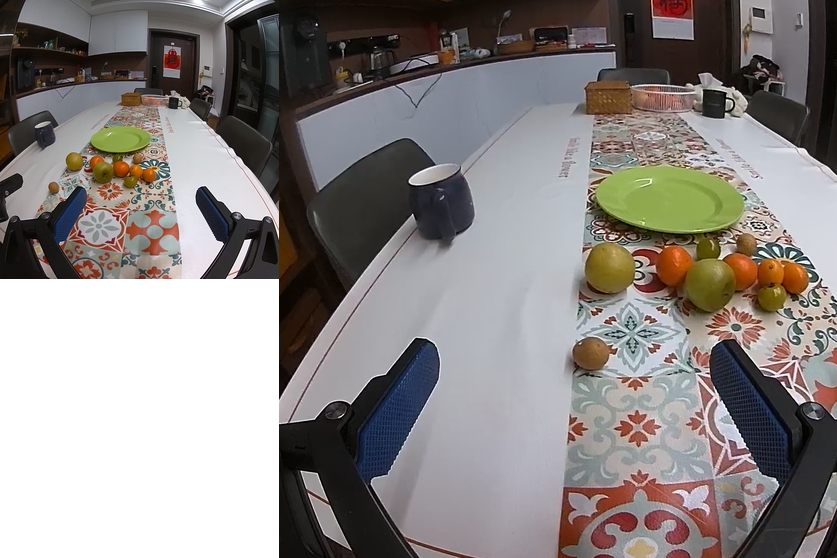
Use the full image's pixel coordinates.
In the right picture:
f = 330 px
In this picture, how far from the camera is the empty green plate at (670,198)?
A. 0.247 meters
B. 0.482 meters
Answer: B. 0.482 meters
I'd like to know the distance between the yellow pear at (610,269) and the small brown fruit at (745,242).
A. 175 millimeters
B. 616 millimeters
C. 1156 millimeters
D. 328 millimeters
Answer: A. 175 millimeters
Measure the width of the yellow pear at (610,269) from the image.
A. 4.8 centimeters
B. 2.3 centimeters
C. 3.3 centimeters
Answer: A. 4.8 centimeters
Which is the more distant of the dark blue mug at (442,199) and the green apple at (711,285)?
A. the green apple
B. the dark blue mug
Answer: B. the dark blue mug
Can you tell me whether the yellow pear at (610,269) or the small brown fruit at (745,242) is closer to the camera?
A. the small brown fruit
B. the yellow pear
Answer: B. the yellow pear
